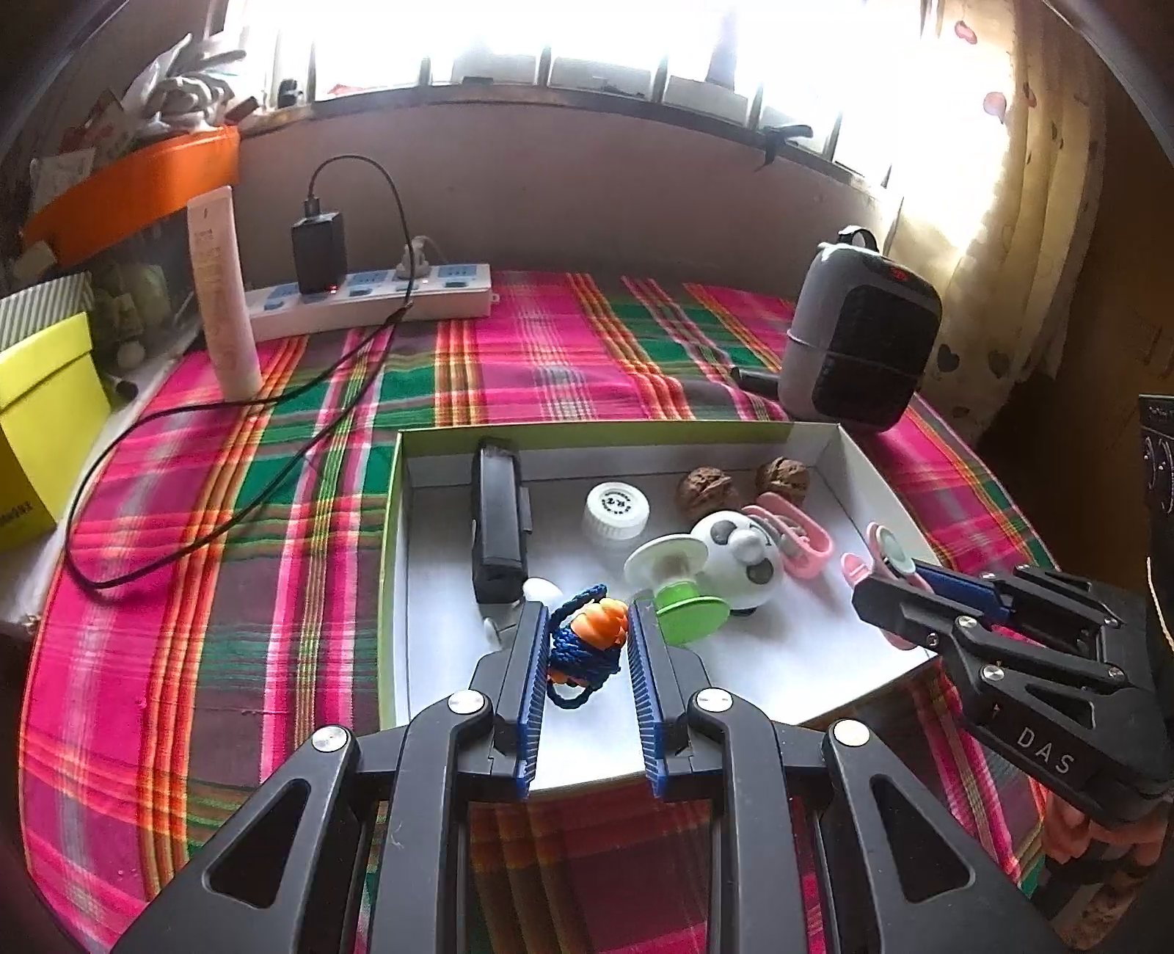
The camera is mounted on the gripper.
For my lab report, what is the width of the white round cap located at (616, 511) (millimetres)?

Maybe 26 millimetres.

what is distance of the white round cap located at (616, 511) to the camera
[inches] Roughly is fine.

Somewhere near 7 inches.

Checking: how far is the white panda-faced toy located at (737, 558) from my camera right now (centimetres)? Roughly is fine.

18 centimetres, roughly.

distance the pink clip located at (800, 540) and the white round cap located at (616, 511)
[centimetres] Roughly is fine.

approx 9 centimetres

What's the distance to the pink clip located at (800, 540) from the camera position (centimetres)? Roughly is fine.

Its depth is about 19 centimetres.

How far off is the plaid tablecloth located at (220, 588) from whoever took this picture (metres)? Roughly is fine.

Approximately 0.15 metres.

